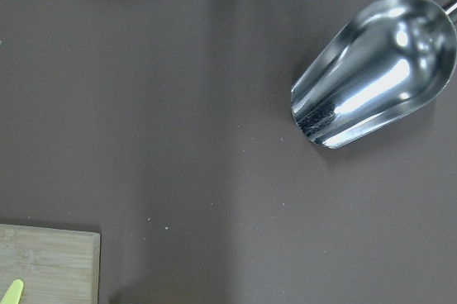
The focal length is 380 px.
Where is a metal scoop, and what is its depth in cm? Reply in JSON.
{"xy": [376, 70], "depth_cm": 34.4}
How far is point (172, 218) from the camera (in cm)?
38.6
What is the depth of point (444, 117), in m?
0.373
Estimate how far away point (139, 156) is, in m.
0.383
